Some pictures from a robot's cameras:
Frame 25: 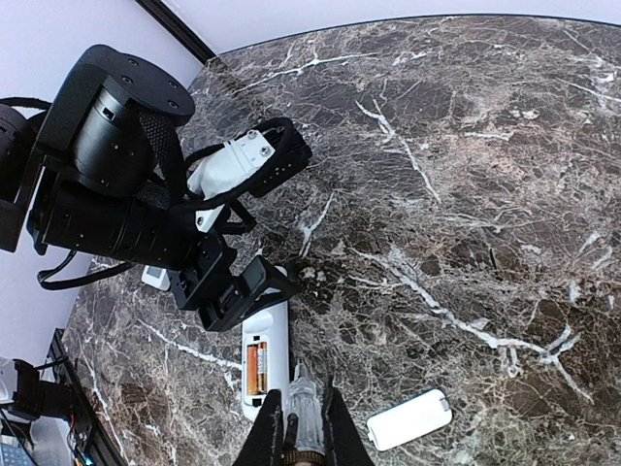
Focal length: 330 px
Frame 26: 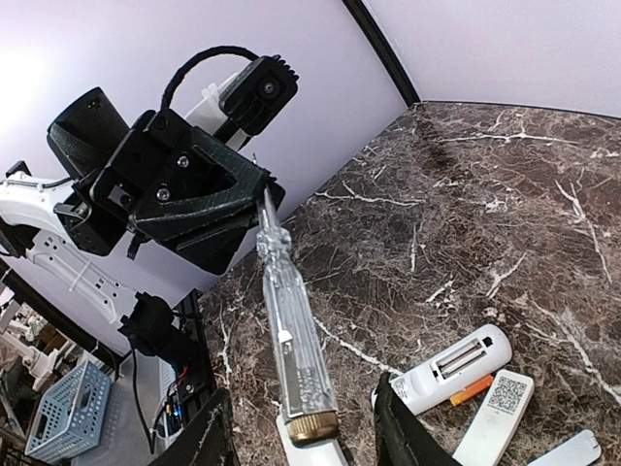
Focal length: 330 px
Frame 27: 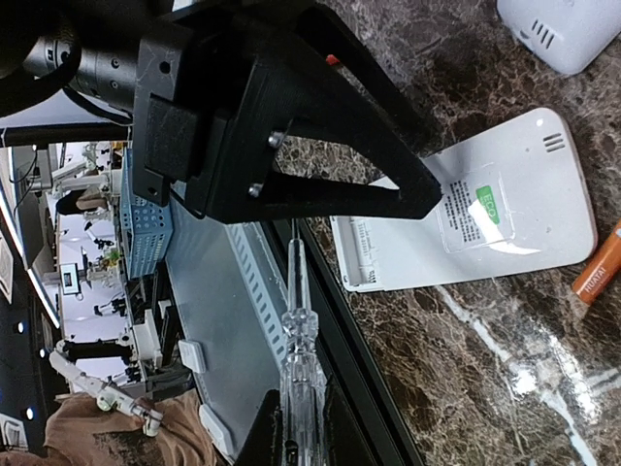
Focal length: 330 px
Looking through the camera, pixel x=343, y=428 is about 7 cm away.
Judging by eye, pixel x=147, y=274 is 78 cm from the camera.
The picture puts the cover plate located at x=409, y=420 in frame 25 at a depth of 20 cm.
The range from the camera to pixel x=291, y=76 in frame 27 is 8 cm.
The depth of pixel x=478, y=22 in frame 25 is 31 cm.
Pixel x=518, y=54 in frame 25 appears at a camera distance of 27 cm.
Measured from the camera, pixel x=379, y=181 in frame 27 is 18 cm away.
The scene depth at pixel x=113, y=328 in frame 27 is 287 cm.
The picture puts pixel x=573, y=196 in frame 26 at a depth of 31 cm.
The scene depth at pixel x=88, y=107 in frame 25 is 13 cm.
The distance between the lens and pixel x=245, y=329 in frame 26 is 53 cm.
